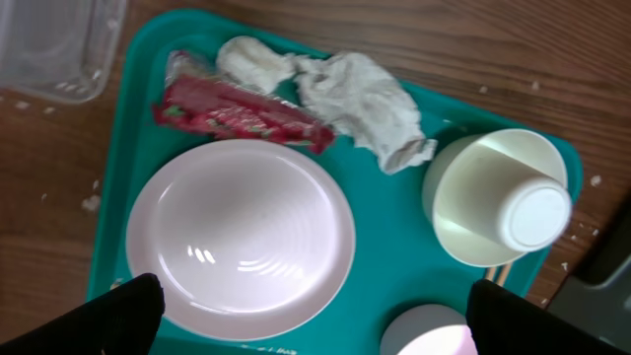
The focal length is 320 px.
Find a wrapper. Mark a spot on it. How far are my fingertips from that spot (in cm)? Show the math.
Where the fingertips would meet: at (313, 291), depth ≈ 9.5 cm
Wrapper: at (237, 112), depth ≈ 22.7 cm
Forward = object depth − fingertip depth = 22.7 − 9.5 = 13.2 cm
Right of the fingertips ≈ -5.6 cm
Down from the fingertips ≈ -8.0 cm
Total distance = √(forward² + right² + down²) = √(13.2² + (-5.6)² + (-8.0)²) = 16.4 cm
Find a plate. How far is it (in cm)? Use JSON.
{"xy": [242, 232], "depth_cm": 28.0}
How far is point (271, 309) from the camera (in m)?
0.306
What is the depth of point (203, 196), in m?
0.265
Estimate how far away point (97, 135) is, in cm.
24.9
